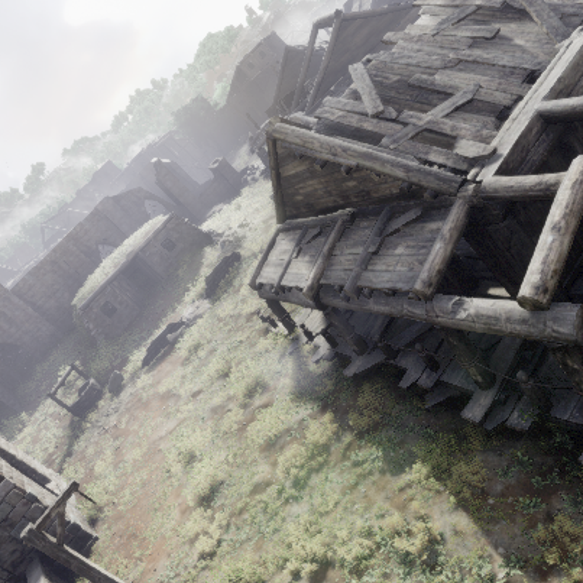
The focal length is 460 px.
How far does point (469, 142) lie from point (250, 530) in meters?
10.3

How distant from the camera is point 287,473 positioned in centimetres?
1215

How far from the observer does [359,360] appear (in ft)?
44.1

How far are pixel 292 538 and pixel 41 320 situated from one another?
2862 cm

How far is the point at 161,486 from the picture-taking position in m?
15.0

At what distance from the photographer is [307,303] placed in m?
13.4

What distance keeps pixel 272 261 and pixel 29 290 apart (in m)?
24.0

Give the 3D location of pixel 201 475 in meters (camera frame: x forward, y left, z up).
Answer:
(13.74, 2.71, -5.47)

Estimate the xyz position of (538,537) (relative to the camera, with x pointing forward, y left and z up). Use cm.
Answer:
(720, -368, -368)

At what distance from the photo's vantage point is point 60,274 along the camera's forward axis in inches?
1308

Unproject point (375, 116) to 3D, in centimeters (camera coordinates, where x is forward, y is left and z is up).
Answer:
(1141, -202, 429)

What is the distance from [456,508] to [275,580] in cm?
381

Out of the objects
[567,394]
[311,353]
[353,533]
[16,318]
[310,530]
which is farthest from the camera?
[16,318]

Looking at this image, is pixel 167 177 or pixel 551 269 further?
pixel 167 177

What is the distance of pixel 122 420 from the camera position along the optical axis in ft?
67.7

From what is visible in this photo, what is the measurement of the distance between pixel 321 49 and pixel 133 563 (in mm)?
33678

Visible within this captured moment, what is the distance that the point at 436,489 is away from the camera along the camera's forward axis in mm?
9028

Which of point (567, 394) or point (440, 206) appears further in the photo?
point (440, 206)

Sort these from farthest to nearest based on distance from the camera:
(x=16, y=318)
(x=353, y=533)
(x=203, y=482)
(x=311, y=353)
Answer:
(x=16, y=318) → (x=311, y=353) → (x=203, y=482) → (x=353, y=533)

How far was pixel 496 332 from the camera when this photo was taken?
7843 millimetres

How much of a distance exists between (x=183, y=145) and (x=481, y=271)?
203 feet

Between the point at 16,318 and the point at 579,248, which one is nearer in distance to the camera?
the point at 579,248

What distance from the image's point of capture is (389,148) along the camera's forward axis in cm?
1081
